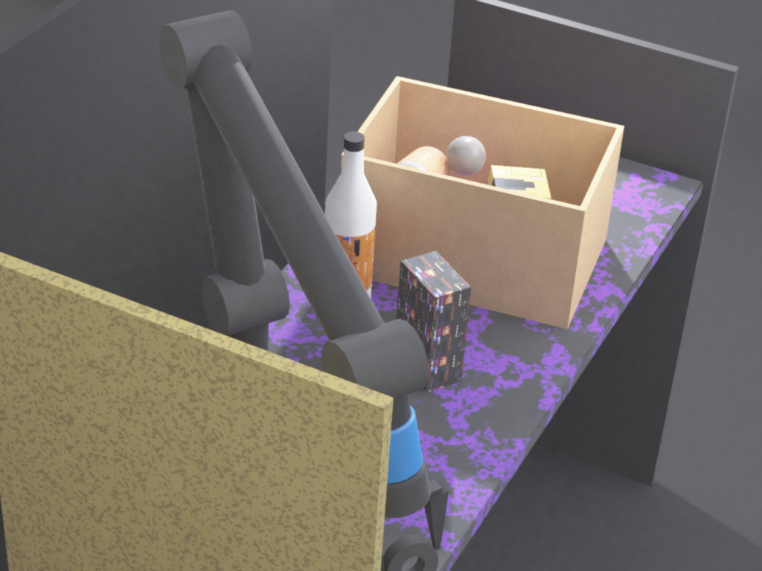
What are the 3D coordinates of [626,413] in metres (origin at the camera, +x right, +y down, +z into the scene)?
(0.487, 0.255, 3.377)

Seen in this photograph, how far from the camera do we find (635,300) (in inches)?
126.83

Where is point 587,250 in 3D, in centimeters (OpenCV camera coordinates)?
(31.9, -5.3, 262.4)

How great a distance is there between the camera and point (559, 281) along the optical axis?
2.574 metres

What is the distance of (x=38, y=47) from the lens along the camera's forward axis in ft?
7.662

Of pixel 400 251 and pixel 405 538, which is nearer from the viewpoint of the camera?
pixel 405 538

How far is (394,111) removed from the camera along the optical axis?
2.777m

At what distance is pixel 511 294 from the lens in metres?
2.618

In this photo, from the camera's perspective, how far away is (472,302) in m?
2.652

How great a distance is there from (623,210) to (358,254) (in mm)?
569

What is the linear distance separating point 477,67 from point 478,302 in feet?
2.063

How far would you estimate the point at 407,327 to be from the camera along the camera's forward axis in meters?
1.926

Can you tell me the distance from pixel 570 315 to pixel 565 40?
612 mm

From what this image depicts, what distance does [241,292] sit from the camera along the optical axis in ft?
7.452

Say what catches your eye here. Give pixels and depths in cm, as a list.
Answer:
- ball (466,155): 265.9 cm

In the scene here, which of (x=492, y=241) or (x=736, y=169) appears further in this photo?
(x=736, y=169)

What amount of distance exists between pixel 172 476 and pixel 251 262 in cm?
40.0
